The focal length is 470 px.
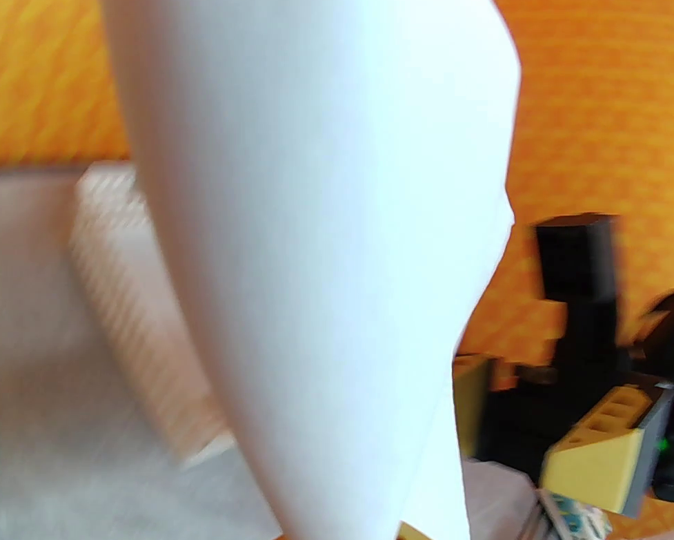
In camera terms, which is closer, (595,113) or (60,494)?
(60,494)

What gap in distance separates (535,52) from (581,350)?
1.971 feet

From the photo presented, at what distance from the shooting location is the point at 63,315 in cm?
36.9

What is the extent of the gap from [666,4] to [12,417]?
3.167 ft

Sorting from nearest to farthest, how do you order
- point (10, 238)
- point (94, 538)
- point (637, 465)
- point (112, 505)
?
point (637, 465) → point (94, 538) → point (112, 505) → point (10, 238)

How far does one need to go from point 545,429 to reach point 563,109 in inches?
22.59

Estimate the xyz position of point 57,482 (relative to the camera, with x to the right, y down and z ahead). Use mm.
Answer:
(-209, 153, 268)

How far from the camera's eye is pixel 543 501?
1.976 feet

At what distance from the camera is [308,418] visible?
0.050 metres

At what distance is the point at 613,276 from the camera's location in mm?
207

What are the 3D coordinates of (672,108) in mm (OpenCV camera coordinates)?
(500, -253, 514)

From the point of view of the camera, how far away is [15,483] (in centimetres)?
24.3

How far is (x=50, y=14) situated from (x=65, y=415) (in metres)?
0.393

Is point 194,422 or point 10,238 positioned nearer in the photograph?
point 194,422

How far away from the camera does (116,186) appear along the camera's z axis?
1.406 ft

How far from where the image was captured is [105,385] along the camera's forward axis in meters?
0.353

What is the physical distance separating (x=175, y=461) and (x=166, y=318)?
0.496ft

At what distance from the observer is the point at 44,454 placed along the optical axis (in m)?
0.276

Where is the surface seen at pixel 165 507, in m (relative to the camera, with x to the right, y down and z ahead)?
(-0.137, 0.186, 0.312)

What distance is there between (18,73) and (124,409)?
1.223ft

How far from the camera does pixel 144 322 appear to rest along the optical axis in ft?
1.094

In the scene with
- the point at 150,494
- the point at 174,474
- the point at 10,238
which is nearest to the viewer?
the point at 150,494
